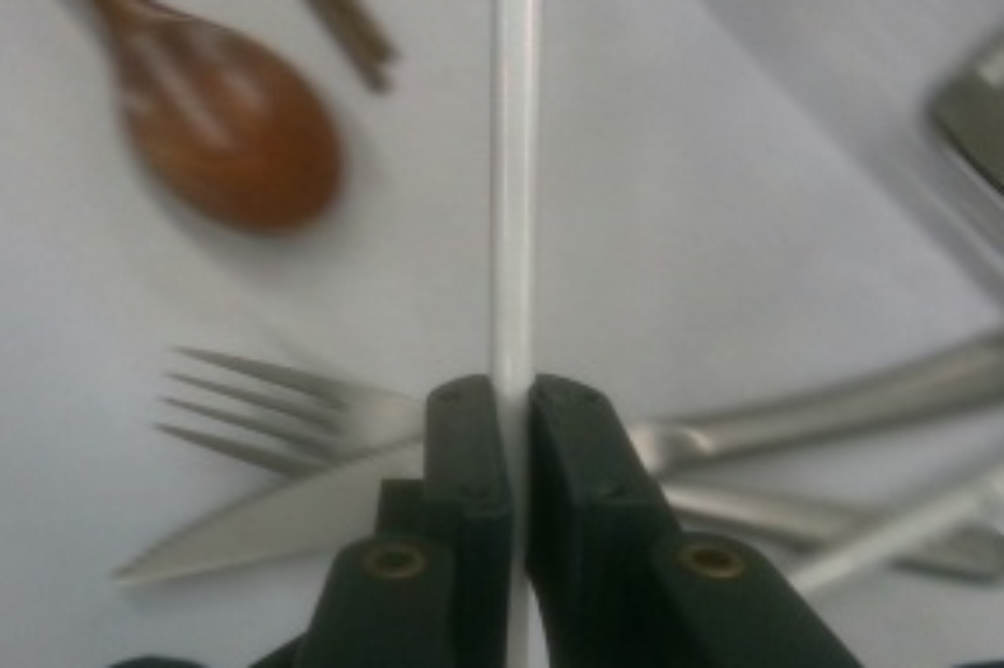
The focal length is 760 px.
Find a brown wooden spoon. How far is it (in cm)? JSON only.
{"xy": [229, 127], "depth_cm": 16.5}
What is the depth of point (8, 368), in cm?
17.3
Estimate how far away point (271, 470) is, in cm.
17.1
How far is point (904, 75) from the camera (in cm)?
19.8
